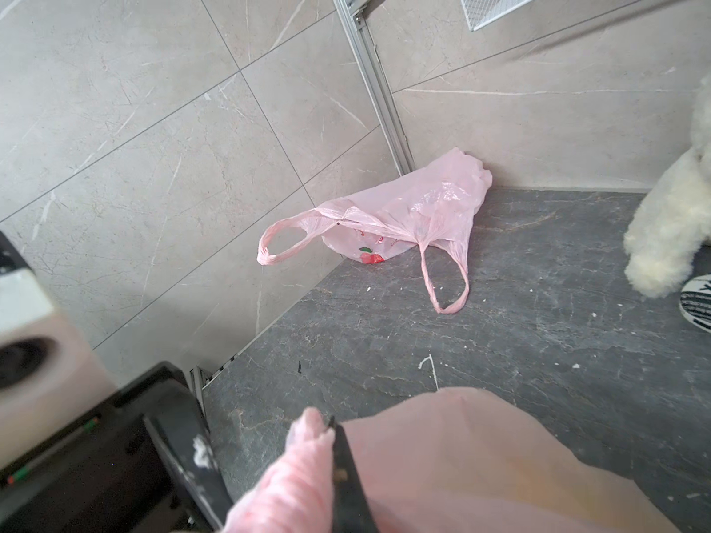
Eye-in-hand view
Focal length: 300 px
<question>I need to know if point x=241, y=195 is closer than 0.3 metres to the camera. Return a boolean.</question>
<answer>false</answer>
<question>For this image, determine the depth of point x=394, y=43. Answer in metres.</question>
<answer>0.667</answer>
